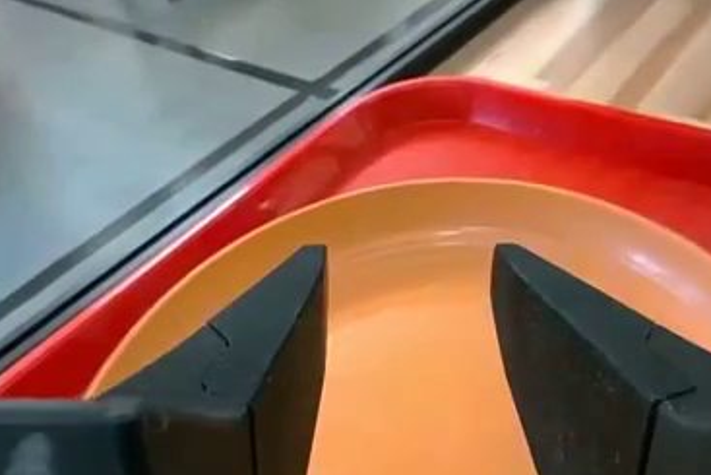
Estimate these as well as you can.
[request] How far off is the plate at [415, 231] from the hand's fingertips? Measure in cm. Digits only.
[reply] 18.4
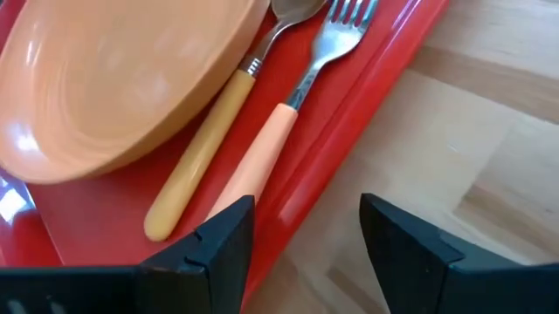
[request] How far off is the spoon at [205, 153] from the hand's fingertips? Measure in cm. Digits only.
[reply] 6.4
